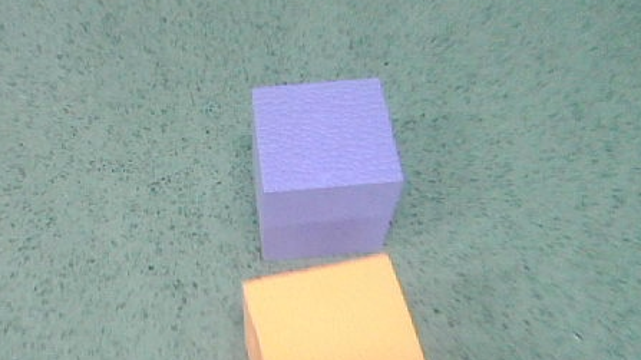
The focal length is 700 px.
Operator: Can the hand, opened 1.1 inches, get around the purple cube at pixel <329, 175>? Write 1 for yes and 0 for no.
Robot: 0
